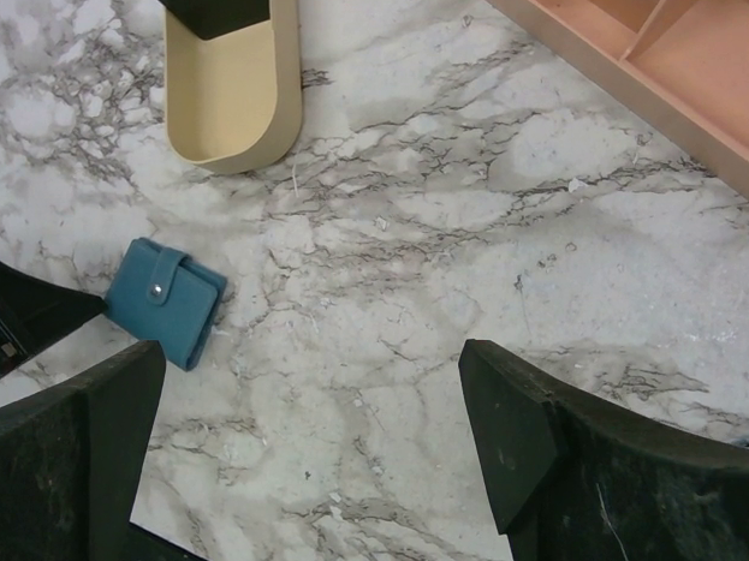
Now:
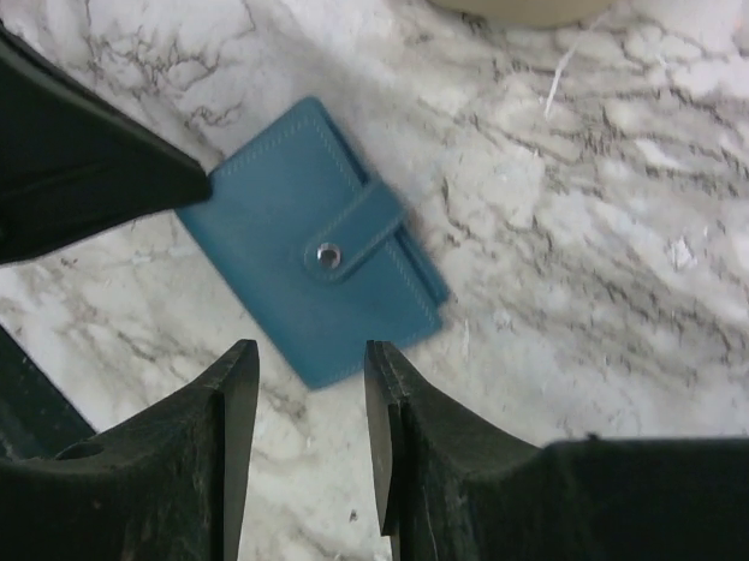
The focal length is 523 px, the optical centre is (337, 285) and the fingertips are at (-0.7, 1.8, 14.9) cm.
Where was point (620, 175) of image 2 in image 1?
[339, 204]
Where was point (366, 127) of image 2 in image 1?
[223, 245]
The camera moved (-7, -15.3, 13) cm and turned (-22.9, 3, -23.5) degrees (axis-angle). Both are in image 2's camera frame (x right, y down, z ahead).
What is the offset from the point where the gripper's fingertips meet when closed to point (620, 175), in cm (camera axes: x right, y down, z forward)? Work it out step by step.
Same point in image 1: (339, 204)
Lens distortion: small
Corrected for the turn = (339, 204) rotated by (22.9, -3, 23.5) degrees = (395, -28)
Disparity in x = 395 - 620 = -225 px
Pixels from centre = 395 - 337 = 58 px
Depth = (focal length · move right - pixels from centre · move ahead) / disparity = (523 · (-7) - 58 · 13) / (-225) = (-3661 - 754) / (-225) = -4415 / (-225) = 19.6 cm
Right of the camera ≈ 10.8 cm
Down from the camera ≈ -4.2 cm
Offset = (right, down, depth) - fingertips = (10.8, -4.2, 19.6) - (-0.7, 1.8, 14.9) = (11.5, -6.0, 4.7) cm
Between the fingers? no
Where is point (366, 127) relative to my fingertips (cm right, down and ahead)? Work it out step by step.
Same point in image 1: (223, 245)
Lens distortion: small
Corrected for the turn = (223, 245) rotated by (22.9, -3, 23.5) degrees = (253, -39)
Disparity in y = -39 - 127 = -166 px
Pixels from centre = -39 - 285 = -324 px
Depth = (focal length · move down - pixels from centre · move ahead) / disparity = (523 · (-15.3) - (-324) · 13) / (-166) = (-8001.9 - (-4212)) / (-166) = -3789.9 / (-166) = 22.8 cm
Right of the camera = (x - centre x) · depth / focal length = (366 - 337) · 22.8 / 523 = 1.3 cm
Down from the camera = (y - centre y) · depth / focal length = (127 - 285) · 22.8 / 523 = -6.9 cm
Offset = (right, down, depth) - fingertips = (1.3, -6.9, 22.8) - (-0.7, 1.8, 14.9) = (2.0, -8.7, 7.9) cm
Between the fingers? no
